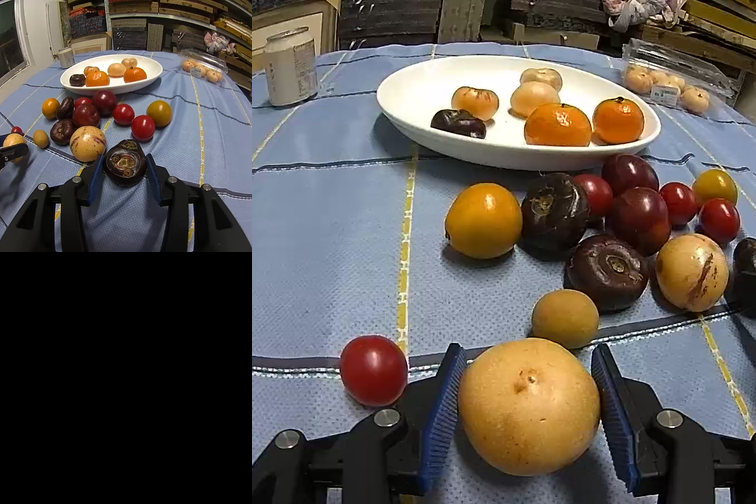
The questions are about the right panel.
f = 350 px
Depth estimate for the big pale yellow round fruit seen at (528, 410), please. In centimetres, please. 8.9 cm
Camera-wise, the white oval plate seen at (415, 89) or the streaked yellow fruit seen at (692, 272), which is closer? The streaked yellow fruit
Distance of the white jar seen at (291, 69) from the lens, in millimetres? 274 mm
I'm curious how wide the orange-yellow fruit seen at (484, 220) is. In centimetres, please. 3.9 cm
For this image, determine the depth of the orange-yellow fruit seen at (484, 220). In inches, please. 6.5 in
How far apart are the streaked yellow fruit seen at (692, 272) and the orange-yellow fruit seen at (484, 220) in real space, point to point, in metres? 0.109 m
